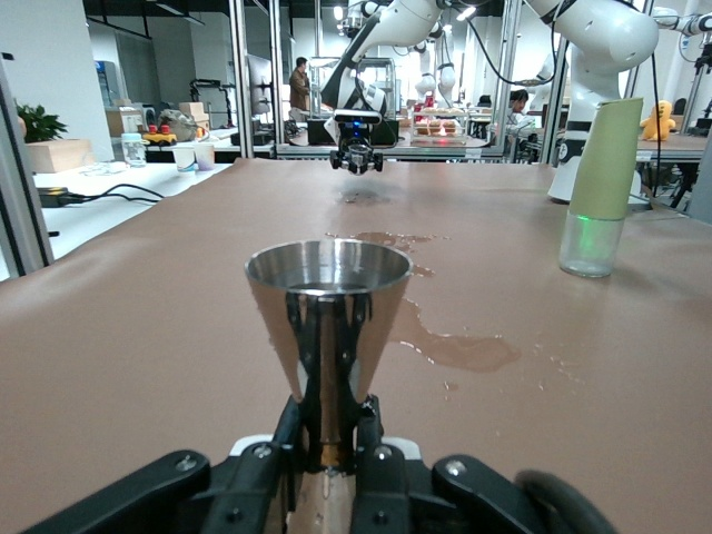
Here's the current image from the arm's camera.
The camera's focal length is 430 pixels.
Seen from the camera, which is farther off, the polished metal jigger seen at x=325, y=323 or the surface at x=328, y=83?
The surface at x=328, y=83.
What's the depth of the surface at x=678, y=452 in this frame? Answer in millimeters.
306 millimeters.
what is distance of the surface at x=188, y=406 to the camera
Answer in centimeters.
34.5 centimeters.
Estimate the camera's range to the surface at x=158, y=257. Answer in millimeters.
659 millimeters.
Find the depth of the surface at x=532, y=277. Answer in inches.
23.9 inches.
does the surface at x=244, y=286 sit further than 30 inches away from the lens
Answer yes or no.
No.
